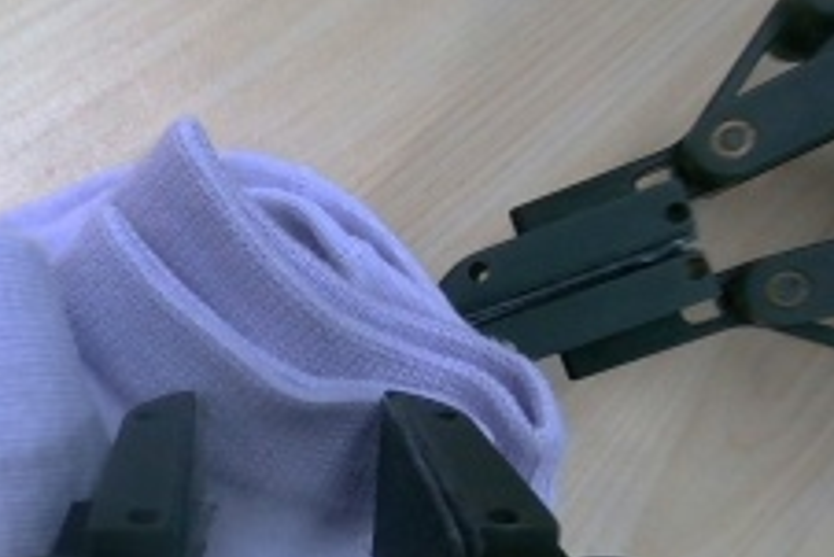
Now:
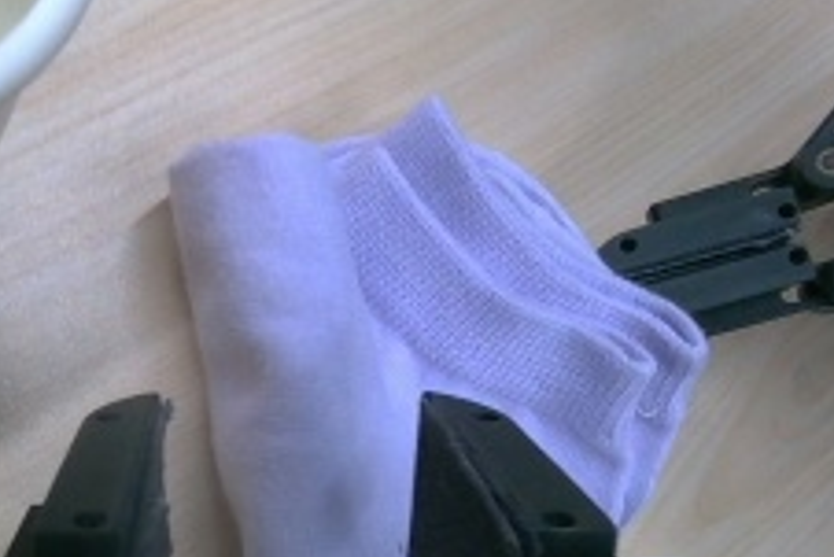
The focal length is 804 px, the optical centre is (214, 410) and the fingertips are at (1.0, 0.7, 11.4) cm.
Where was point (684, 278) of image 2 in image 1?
[555, 305]
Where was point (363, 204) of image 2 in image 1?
[95, 287]
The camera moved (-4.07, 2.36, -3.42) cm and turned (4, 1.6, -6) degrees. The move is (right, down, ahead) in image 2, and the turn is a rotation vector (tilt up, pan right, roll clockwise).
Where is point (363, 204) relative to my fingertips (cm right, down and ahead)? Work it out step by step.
In image 1: (95, 287)
Lens distortion: small
Without the rotation = (95, 287) rotated by (-4, -1.6, 6) degrees = (84, 331)
Disparity in x = 84 - 363 = -279 px
Pixels from centre = 84 - 214 = -130 px
Depth = (focal length × move right - pixels from centre × move ahead) / disparity = (804 × (-4.07) - (-130) × (-3.42)) / (-279) = (-3272.28 - 444.6) / (-279) = -3716.88 / (-279) = 13.3 cm
Right of the camera = (x - centre x) × depth / focal length = (363 - 214) × 13.3 / 804 = 2.5 cm
Down from the camera = (y - centre y) × depth / focal length = (204 - 410) × 13.3 / 804 = -3.4 cm
Offset = (right, down, depth) - fingertips = (2.5, -3.4, 13.3) - (1.0, 0.7, 11.4) = (1.5, -4.1, 1.9) cm
Between the fingers? no
